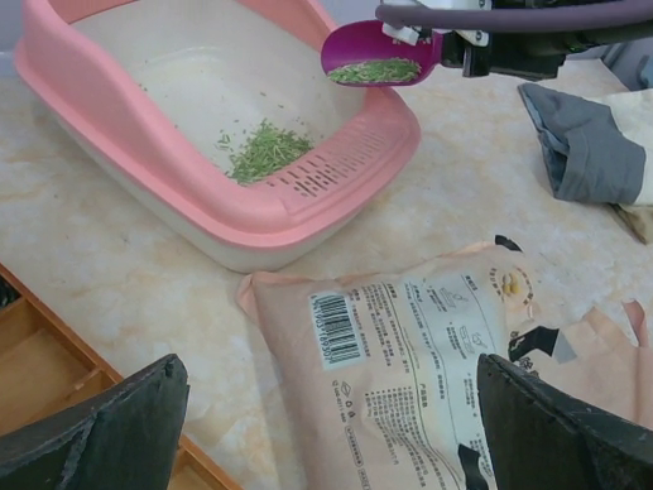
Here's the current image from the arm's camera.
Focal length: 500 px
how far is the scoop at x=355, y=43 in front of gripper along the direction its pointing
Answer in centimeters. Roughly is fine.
41 centimeters
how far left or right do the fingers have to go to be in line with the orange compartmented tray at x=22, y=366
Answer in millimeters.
240 millimeters left
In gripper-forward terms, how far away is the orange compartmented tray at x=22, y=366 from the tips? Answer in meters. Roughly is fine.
0.12 meters
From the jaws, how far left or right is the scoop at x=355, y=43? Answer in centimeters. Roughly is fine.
2 centimeters right
